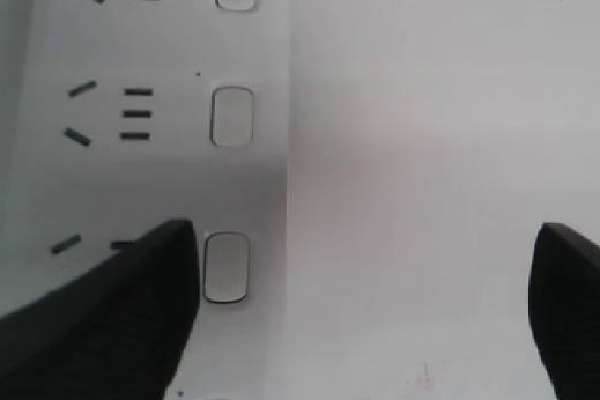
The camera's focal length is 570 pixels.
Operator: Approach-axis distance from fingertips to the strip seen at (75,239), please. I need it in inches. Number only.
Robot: 1.1
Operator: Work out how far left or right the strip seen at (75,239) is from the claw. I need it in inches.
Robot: left: 2.9
